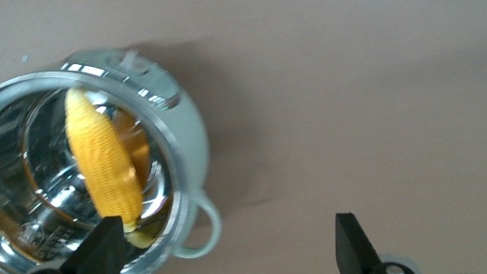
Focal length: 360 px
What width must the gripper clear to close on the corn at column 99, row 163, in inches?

Just about 1.8 inches.

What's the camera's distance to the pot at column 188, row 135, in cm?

Around 36.3 centimeters.

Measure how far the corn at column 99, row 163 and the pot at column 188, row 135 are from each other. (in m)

Approximately 0.086 meters.

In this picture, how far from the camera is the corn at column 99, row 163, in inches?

Depth: 13.1 inches.

